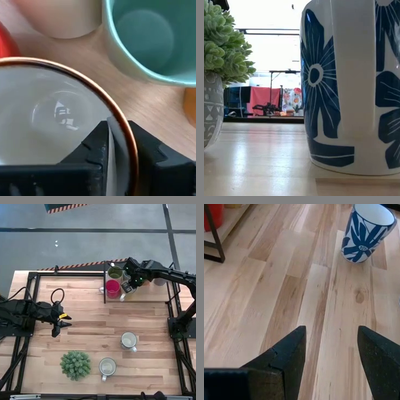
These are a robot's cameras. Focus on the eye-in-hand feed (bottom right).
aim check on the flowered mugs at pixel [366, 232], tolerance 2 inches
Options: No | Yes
No
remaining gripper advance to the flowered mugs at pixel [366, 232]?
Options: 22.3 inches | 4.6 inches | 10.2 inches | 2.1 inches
10.2 inches
